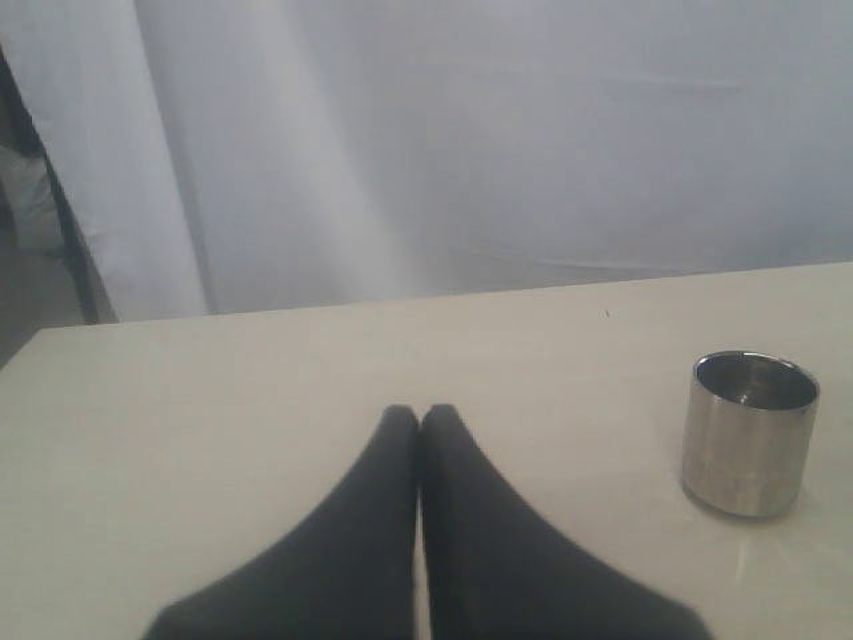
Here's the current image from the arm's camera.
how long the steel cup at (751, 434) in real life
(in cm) about 9.7 centimeters
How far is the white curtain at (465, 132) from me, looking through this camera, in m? about 0.828 meters
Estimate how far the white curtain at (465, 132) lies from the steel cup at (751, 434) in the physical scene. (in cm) about 55.6 centimeters
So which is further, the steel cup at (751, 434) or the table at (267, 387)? the table
